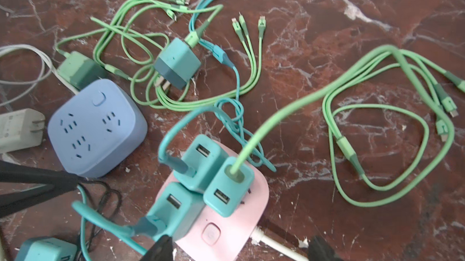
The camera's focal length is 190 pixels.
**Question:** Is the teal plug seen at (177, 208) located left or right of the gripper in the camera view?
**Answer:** left

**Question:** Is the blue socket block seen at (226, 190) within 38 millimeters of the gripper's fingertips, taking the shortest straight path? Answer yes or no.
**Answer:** no

